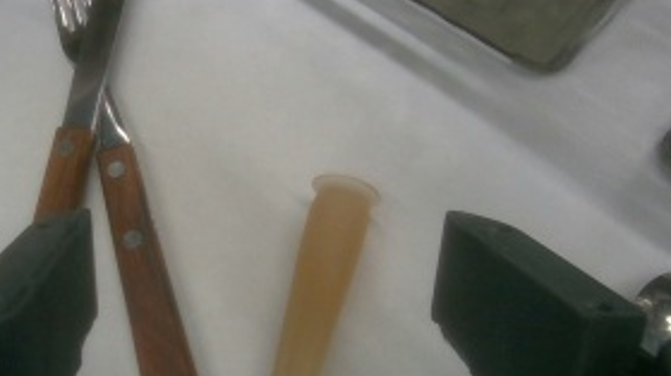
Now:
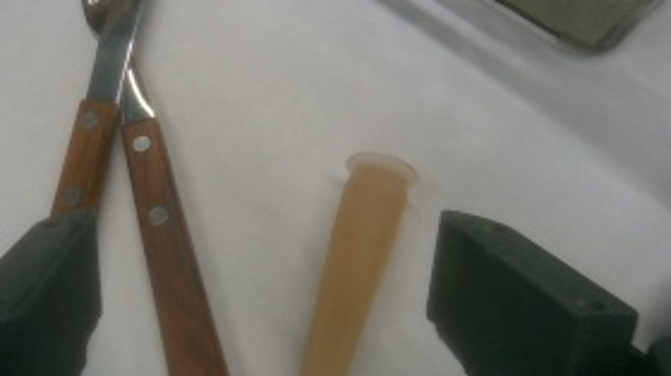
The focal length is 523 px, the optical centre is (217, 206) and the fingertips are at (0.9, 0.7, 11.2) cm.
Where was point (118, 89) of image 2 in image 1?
[94, 116]
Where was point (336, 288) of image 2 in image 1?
[302, 306]
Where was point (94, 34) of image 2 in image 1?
[70, 63]
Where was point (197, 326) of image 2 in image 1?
[171, 346]
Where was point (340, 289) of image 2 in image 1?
[307, 307]
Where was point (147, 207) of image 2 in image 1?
[122, 230]
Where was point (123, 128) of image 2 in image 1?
[98, 154]
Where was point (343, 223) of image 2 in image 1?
[310, 243]
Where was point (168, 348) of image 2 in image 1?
[143, 368]
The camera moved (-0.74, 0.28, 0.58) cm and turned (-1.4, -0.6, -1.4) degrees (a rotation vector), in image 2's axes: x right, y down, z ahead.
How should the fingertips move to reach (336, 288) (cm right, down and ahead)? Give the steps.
In image 1: (302, 306)
Lens distortion: small
With the camera's turn undone = (302, 306) rotated by (1.4, 0.6, 1.4) degrees = (305, 295)
Disparity in x = 305 − 336 = -31 px
Pixels from centre = 305 − 217 = 88 px
Depth = (focal length × move right − pixels from centre × move ahead) ÷ disparity = (523 × (-0.74) − 88 × 0.58) ÷ (-31) = (-387.02 − 51.04) ÷ (-31) = -438.06 ÷ (-31) = 14.1 cm
Right of the camera = (x − centre x) × depth ÷ focal length = (336 − 217) × 14.1 ÷ 523 = 3.2 cm
Down from the camera = (y − centre y) × depth ÷ focal length = (288 − 206) × 14.1 ÷ 523 = 2.2 cm
From the fingertips = (right, down, depth) − fingertips = (3.2, 2.2, 14.1) − (0.9, 0.7, 11.2) = (2.3, 1.5, 2.9) cm
Between the fingers? no
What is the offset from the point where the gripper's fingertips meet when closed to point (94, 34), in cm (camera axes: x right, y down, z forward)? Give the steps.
In image 1: (70, 63)
Lens distortion: small
With the camera's turn undone = (70, 63) rotated by (1.4, 0.6, 1.4) degrees = (79, 46)
Disparity in x = 79 − 94 = -15 px
Pixels from centre = 79 − 217 = -138 px
Depth = (focal length × move right − pixels from centre × move ahead) ÷ disparity = (523 × (-0.74) − (-138) × 0.58) ÷ (-15) = (-387.02 − (-80.04)) ÷ (-15) = -306.98 ÷ (-15) = 20.5 cm
Right of the camera = (x − centre x) × depth ÷ focal length = (94 − 217) × 20.5 ÷ 523 = -4.8 cm
Down from the camera = (y − centre y) × depth ÷ focal length = (34 − 206) × 20.5 ÷ 523 = -6.7 cm
From the fingertips = (right, down, depth) − fingertips = (-4.8, -6.7, 20.5) − (0.9, 0.7, 11.2) = (-5.7, -7.4, 9.3) cm
Between the fingers? no
